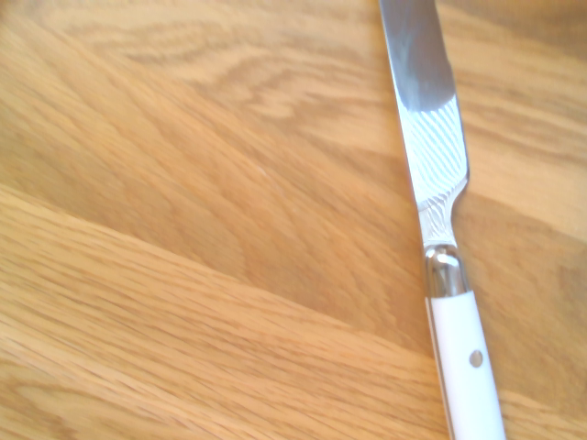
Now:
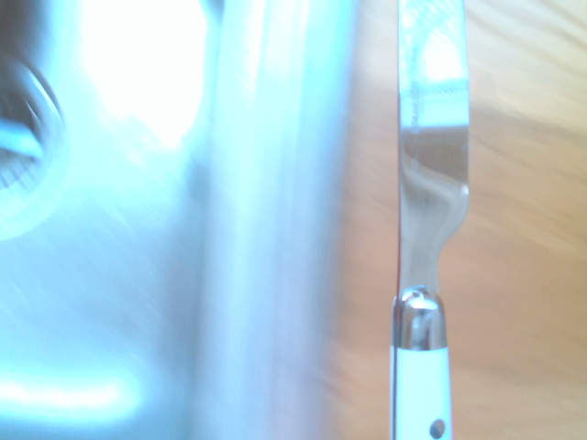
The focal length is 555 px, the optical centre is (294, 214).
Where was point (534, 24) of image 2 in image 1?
out of view
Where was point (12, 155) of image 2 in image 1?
out of view
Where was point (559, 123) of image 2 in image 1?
out of view
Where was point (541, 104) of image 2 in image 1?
out of view
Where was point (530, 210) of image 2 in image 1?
out of view
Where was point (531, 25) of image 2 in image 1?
out of view
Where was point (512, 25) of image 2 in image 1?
out of view
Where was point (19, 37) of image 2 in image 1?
out of view
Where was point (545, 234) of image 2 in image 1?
out of view
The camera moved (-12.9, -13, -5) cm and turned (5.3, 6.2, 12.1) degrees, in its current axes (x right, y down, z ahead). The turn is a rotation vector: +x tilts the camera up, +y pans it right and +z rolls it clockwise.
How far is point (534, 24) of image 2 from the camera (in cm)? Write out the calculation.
Same point in image 1: out of view, so can't triangulate
Depth by eye ≈ 32.7 cm
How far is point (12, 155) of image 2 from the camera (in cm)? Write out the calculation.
Same point in image 1: out of view, so can't triangulate
Depth by eye ≈ 39.0 cm
